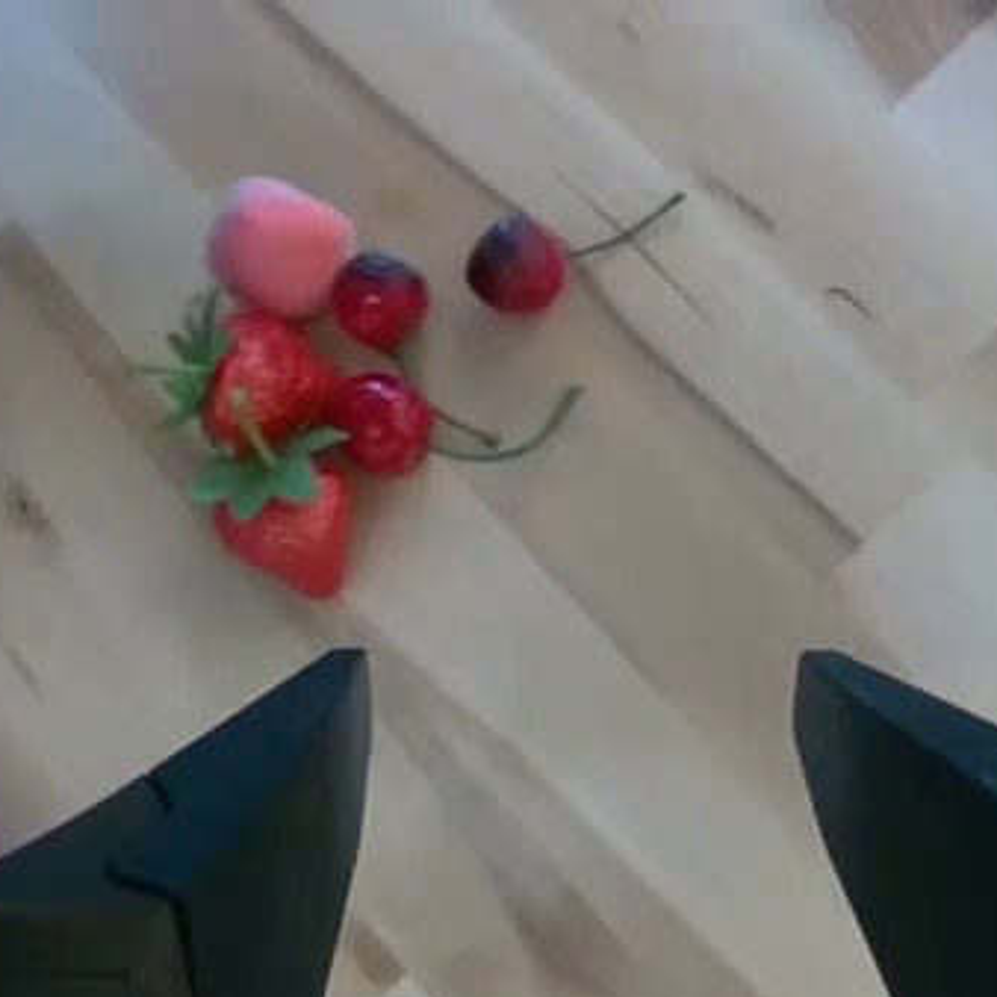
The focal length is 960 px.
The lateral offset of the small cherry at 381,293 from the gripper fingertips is 4 cm to the left.
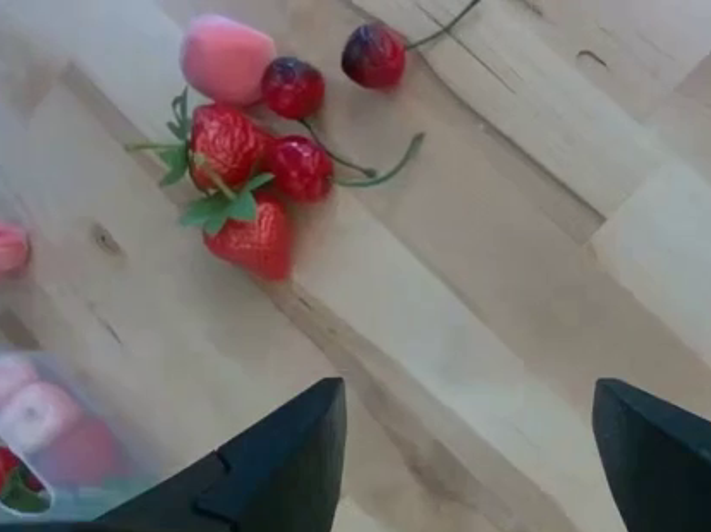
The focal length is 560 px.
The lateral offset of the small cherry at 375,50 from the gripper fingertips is 3 cm to the left.
